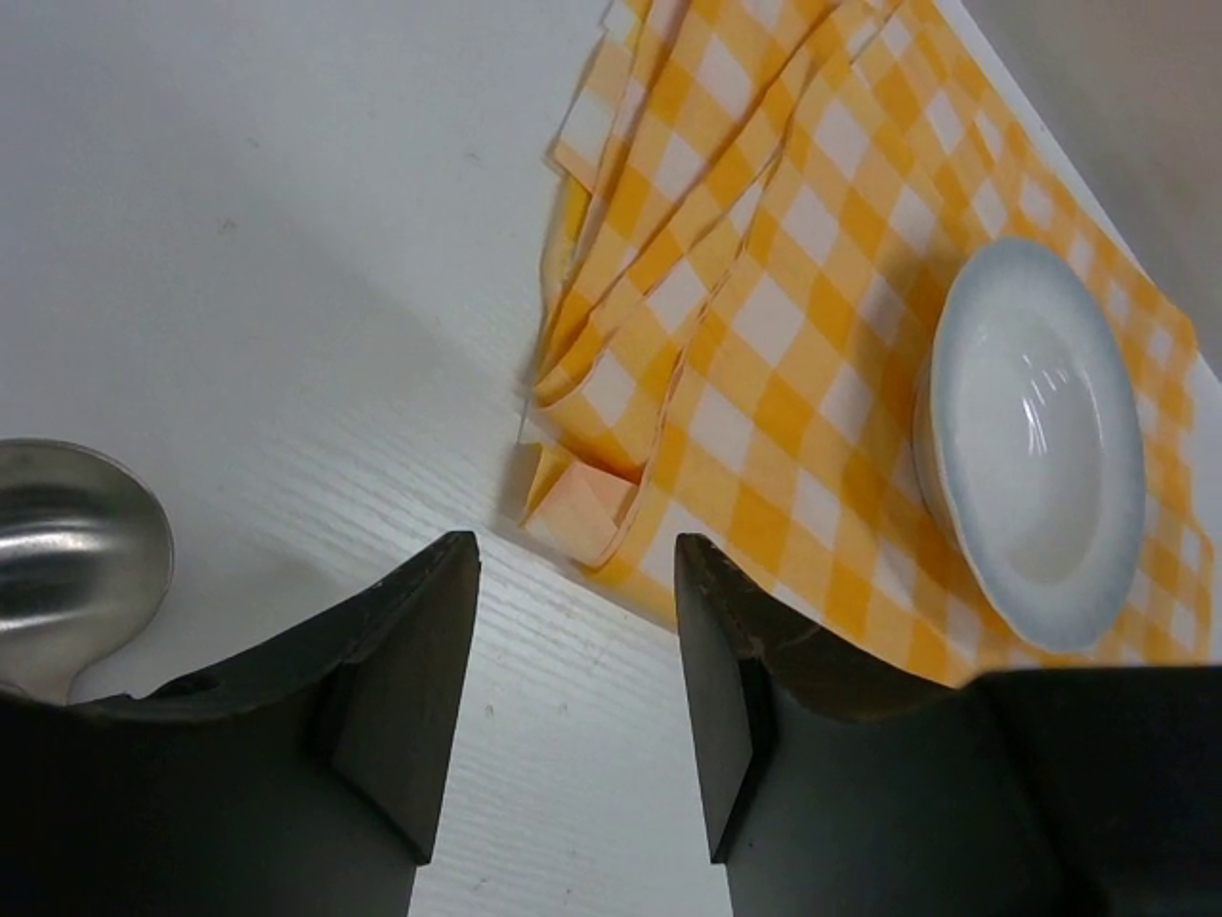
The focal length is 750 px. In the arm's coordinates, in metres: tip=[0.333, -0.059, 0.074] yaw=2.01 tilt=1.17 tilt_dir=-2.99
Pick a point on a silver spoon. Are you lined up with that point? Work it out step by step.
Silver spoon: pixel (86, 543)
Spot straight below the gripper: (455, 569)
Error right in the image: about -0.085 m
Error up in the image: about 0.001 m
Image right, in the arm's axes = (cos(yaw), sin(yaw)) = (cos(2.01), sin(2.01)) = (-0.425, 0.905)
Image up, in the arm's axes = (-sin(yaw), cos(yaw)) = (-0.905, -0.425)
Move = error right * image right + error up * image up = -0.085 * (-0.425, 0.905) + 0.001 * (-0.905, -0.425) = (0.035, -0.077) m
Goal = tip + move = (0.333, -0.059) + (0.035, -0.077) = (0.368, -0.136) m
Length of the move = sqrt(0.035^2 + (-0.077)^2) = 0.085 m
Lined up (within 0.02 m)? 0.085 >= 0.02, so no
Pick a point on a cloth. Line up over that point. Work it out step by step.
Cloth: pixel (812, 163)
Spot straight below the gripper: (455, 569)
Error right in the image: about 0.138 m
Error up in the image: about 0.164 m
Image right, in the arm's axes = (cos(yaw), sin(yaw)) = (cos(2.01), sin(2.01)) = (-0.425, 0.905)
Image up, in the arm's axes = (-sin(yaw), cos(yaw)) = (-0.905, -0.425)
Move = error right * image right + error up * image up = 0.138 * (-0.425, 0.905) + 0.164 * (-0.905, -0.425) = (-0.207, 0.055) m
Goal = tip + move = (0.333, -0.059) + (-0.207, 0.055) = (0.126, -0.004) m
Length of the move = sqrt((-0.207)^2 + 0.055^2) = 0.214 m
Already lined up (within 0.02 m)? 0.214 >= 0.02, so no
